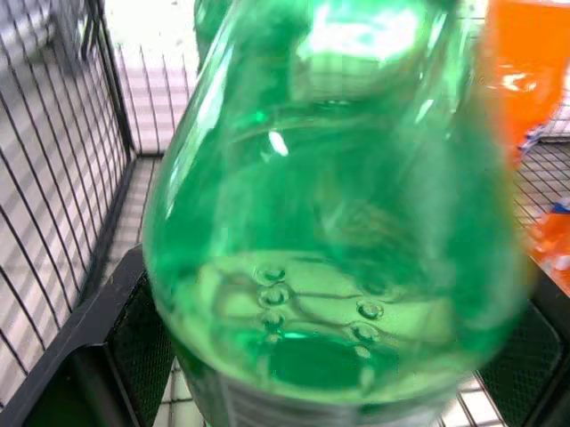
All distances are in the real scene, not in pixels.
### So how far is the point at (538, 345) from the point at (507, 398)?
Roughly 0.5 inches.

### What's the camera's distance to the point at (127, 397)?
Roughly 2.6 inches.

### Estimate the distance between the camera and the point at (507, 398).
Roughly 2.7 inches.

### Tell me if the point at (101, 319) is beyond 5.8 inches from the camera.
No.

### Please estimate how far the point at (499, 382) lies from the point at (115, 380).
Roughly 2.9 inches.

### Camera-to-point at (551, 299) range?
Roughly 2.5 inches.

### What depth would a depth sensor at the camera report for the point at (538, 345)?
Roughly 2.5 inches.

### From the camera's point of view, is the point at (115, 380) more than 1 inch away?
Yes.

